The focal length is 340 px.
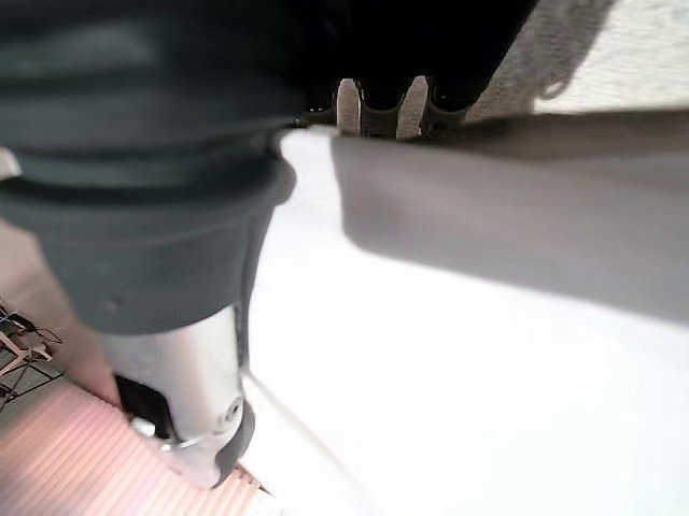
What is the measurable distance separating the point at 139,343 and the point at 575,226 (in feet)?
0.420

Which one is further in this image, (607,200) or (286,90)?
(607,200)

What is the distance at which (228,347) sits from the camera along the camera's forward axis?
0.322 ft

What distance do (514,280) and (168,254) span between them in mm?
105

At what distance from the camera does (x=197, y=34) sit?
0.057 meters

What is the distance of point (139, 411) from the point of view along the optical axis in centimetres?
9.8

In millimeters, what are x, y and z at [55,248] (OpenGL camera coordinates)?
(-57, 5, -71)

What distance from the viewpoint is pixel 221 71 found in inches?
2.41

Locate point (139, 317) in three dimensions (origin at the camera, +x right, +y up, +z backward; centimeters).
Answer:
(-4.5, -1.0, -8.2)

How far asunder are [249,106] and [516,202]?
0.084 metres

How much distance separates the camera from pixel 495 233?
0.110 meters

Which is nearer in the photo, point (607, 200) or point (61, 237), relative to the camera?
point (61, 237)

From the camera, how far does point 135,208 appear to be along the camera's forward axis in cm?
6.6

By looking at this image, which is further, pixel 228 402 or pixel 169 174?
pixel 228 402

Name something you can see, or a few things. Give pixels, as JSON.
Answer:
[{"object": "white cloth", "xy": [483, 377]}]

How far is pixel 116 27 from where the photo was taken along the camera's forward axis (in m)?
0.051

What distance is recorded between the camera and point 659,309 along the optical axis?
106 mm

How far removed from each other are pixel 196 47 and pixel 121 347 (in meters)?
0.070
